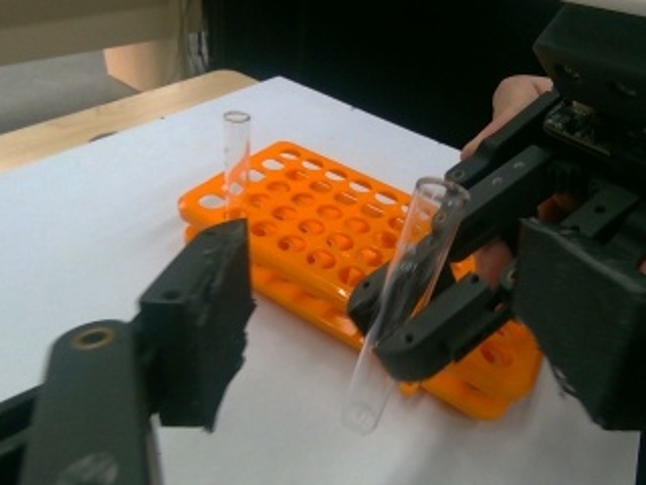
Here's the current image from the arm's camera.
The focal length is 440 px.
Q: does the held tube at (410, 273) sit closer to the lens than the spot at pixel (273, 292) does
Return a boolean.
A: True
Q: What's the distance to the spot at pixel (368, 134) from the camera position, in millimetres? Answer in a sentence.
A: The range from the camera to the spot at pixel (368, 134) is 503 millimetres.
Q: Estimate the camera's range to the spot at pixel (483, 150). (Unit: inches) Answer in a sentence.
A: The depth of the spot at pixel (483, 150) is 6.4 inches.
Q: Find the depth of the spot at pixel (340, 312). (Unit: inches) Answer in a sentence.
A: Along the camera's viewing axis, the spot at pixel (340, 312) is 10.7 inches out.
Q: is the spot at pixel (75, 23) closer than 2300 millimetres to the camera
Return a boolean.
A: True
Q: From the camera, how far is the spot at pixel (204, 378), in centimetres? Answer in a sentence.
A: The range from the camera to the spot at pixel (204, 378) is 7.6 centimetres.
